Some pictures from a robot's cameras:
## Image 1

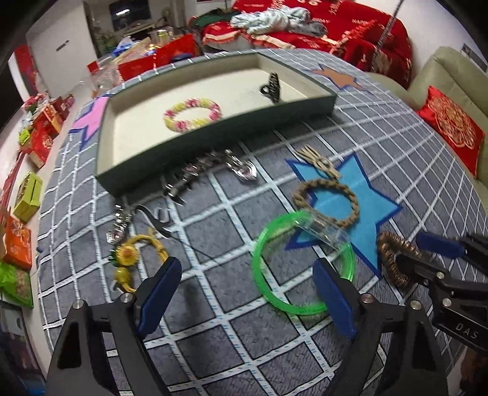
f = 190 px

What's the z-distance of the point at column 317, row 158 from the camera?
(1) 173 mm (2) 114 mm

1

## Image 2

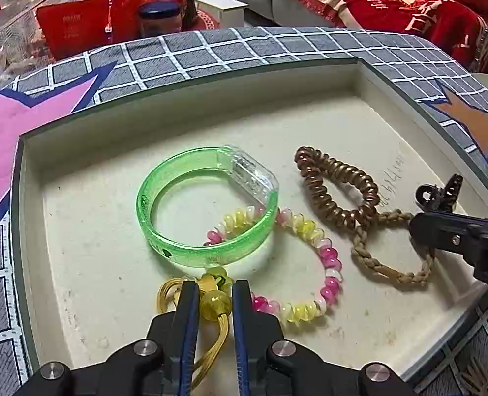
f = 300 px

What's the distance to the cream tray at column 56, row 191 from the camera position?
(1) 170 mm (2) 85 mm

1

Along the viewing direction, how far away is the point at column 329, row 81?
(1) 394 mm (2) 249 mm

2

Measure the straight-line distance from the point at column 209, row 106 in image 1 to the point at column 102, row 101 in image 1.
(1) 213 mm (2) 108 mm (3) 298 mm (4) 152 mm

3

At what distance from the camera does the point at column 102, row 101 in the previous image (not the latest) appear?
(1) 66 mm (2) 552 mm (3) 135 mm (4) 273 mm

4

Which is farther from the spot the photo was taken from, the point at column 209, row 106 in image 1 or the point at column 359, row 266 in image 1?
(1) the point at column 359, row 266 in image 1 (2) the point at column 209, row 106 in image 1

2

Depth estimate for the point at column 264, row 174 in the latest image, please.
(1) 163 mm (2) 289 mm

1

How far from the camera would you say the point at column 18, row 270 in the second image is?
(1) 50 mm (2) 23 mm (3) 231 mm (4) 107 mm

4

